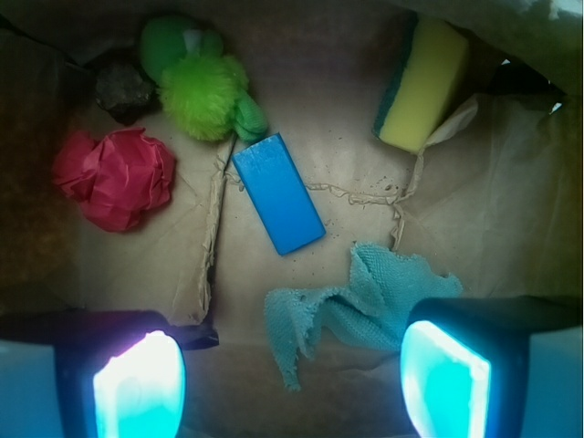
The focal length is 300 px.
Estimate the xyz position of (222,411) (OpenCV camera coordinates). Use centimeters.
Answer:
(-3.5, 11.9, 18.5)

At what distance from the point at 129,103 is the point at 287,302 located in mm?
136

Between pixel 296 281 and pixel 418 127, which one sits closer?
pixel 418 127

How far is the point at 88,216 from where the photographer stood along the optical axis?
6.15 inches

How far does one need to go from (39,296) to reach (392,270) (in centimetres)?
20.0

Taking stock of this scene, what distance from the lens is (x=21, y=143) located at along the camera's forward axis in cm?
14.8

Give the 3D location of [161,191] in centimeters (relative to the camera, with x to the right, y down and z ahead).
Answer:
(-6.6, -1.8, 17.1)

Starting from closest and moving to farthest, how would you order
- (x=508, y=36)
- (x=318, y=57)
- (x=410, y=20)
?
(x=508, y=36) < (x=410, y=20) < (x=318, y=57)

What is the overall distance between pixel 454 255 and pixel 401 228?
1.48 inches

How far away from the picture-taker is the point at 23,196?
157mm

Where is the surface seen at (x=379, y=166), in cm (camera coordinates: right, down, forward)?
(6.1, -3.3, 17.8)

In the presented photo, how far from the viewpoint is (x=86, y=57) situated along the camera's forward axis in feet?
0.52

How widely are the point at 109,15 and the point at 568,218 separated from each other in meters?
0.24

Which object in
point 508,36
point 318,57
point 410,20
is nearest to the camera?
point 508,36

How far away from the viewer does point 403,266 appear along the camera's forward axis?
0.15m

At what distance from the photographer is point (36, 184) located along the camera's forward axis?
16.4cm

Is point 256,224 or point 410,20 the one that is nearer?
point 410,20

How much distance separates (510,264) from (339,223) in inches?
3.91

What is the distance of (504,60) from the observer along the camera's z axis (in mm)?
139

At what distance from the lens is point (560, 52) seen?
0.08m

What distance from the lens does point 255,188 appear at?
0.17 m

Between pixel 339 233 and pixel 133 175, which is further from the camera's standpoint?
pixel 339 233

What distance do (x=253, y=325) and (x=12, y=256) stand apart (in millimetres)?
140
